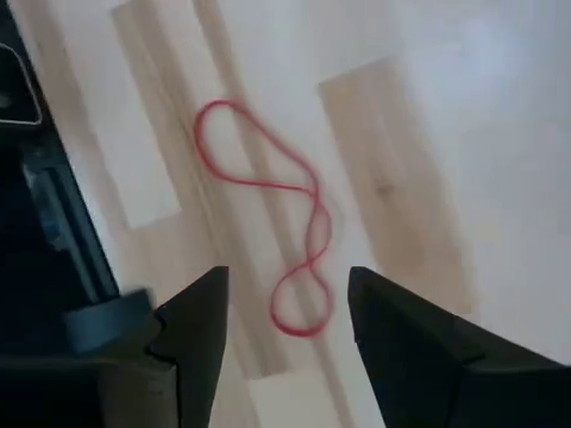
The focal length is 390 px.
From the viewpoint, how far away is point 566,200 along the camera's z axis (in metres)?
0.18

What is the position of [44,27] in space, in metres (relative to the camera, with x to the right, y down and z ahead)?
(-0.129, -0.100, 0.196)

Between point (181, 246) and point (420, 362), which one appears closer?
point (420, 362)

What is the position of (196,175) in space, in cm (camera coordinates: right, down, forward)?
(-4.6, -2.0, 19.9)

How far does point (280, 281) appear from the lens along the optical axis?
20.2cm

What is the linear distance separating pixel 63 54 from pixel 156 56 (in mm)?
54

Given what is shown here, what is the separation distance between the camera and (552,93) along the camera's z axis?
175 mm

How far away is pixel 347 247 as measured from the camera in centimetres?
19.5

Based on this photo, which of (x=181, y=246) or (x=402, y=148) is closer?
(x=402, y=148)

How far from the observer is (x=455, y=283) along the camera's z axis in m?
0.19

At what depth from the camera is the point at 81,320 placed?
0.21 metres

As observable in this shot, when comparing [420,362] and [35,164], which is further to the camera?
[35,164]

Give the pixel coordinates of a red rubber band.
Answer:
[315, 195]

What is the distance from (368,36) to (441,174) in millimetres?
72

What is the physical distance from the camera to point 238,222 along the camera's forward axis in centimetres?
20.0

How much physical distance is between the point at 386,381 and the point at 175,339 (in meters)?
0.05

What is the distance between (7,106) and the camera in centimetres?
17.6

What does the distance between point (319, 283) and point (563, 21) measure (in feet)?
0.51
